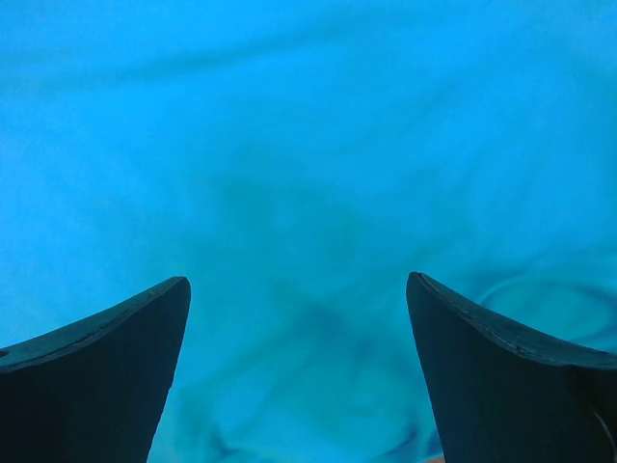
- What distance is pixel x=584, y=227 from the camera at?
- 0.247 meters.
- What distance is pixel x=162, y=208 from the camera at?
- 0.253 meters.
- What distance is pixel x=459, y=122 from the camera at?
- 0.246 meters.
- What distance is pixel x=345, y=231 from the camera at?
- 0.253 meters.
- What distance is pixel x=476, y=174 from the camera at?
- 0.248 meters.
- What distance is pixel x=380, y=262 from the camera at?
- 0.253 meters.
